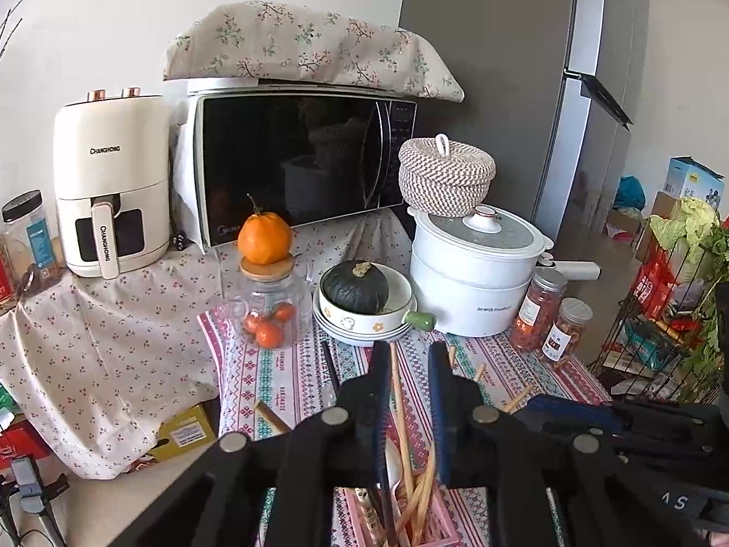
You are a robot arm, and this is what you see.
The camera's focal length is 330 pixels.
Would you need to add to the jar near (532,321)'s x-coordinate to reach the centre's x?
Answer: no
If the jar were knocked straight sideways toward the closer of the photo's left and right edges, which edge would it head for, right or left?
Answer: right
